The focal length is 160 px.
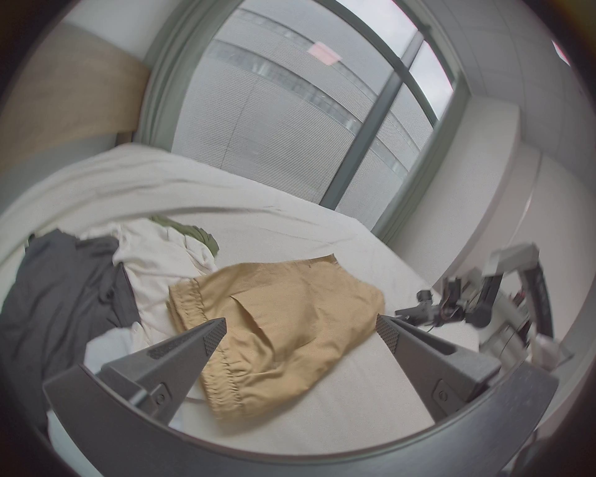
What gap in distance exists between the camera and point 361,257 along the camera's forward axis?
71.6 centimetres

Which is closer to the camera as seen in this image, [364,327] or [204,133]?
[364,327]

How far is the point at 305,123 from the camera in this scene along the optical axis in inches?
41.92

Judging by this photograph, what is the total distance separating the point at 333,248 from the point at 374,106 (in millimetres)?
1436

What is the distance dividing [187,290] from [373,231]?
1911 mm

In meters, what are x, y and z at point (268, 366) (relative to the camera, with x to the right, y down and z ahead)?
(-0.032, 0.140, 0.146)

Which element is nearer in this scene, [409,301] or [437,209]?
[409,301]

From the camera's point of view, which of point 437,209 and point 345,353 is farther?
point 437,209

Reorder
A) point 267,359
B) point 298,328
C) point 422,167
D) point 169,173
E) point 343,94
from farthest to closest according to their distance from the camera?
point 422,167 > point 343,94 > point 169,173 > point 298,328 > point 267,359

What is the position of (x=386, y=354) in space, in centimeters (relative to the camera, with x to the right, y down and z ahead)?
(20.0, 26.0, 28.3)

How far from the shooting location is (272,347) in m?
0.161

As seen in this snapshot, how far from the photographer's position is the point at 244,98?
2.698 ft

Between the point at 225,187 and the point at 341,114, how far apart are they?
1.138 metres

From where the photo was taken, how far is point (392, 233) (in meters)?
1.795

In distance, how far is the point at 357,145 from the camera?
1251mm

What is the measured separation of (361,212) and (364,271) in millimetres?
1183

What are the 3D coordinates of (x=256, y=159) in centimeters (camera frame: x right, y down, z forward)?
(-30.4, -58.1, 108.9)

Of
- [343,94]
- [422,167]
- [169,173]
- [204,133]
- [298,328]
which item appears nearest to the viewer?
[298,328]

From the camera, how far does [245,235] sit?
1.427 ft

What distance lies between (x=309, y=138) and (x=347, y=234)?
822 mm

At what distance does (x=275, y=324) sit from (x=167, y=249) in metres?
0.199

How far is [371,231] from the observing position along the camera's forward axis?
1790 mm

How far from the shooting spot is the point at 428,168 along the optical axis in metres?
1.425
